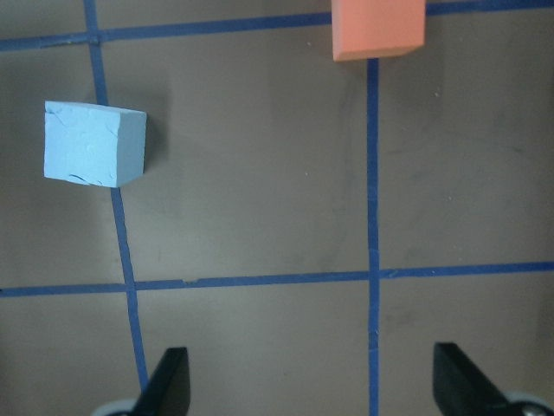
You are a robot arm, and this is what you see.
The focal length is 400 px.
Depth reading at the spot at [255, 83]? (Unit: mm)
~354 millimeters
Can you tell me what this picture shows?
It shows two colored blocks on a dark gray surface marked with blue lines, with the dark tips of a gripper at the bottom edge.
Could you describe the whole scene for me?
A dull gray surface is divided into a grid by blue lines. A light blue block sits toward the upper left, and an orange block is at the top edge, right of center. Two dark gripper fingers poke in from the bottom of the view.
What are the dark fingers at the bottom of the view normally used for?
They are normally used for grasping and holding objects.
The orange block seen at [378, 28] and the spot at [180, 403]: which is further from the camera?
The orange block seen at [378, 28]
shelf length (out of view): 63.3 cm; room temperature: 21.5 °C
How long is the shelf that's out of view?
The shelf is 63.3 cm long.
